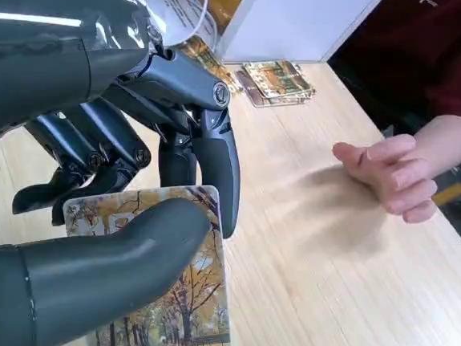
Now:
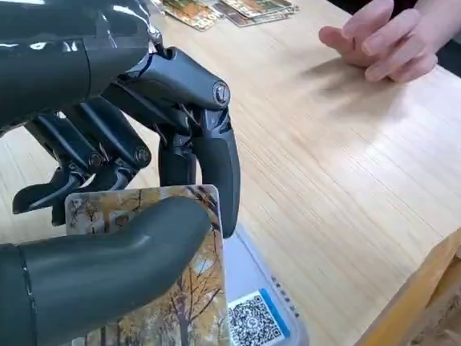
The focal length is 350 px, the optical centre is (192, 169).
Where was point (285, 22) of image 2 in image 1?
[298, 109]
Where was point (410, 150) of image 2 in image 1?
[375, 293]
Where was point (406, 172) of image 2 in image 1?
[366, 321]
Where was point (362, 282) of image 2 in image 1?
out of view
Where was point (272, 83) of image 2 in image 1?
[270, 188]
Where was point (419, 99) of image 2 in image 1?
[398, 228]
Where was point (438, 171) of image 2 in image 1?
[394, 323]
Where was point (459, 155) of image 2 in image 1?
[416, 304]
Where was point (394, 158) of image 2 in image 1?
[359, 302]
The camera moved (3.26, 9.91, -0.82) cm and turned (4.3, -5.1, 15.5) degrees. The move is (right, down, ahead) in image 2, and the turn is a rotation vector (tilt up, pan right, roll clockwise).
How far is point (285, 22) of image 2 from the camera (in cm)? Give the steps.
In image 1: (298, 109)
Lens distortion: small
Without the rotation = (298, 109) rotated by (-4.3, 5.1, -15.5) degrees = (314, 103)
Disparity in y = 103 − 22 = 81 px
Pixels from centre = 103 − 169 = -66 px
Depth = (focal length × move down − pixels from centre × move ahead) / disparity = (350 × 9.91 − (-66) × (-0.82)) / 81 = (3468.5 − 54.12) / 81 = 3414.38 / 81 = 42.2 cm
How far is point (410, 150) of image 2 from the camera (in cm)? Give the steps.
In image 1: (375, 293)
Lens distortion: small
Without the rotation = (375, 293) rotated by (-4.3, 5.1, -15.5) degrees = (455, 268)
Disparity in y = 268 − 150 = 118 px
Pixels from centre = 268 − 169 = 99 px
Depth = (focal length × move down − pixels from centre × move ahead) / disparity = (350 × 9.91 − 99 × (-0.82)) / 118 = (3468.5 − (-81.18)) / 118 = 3549.68 / 118 = 30.1 cm
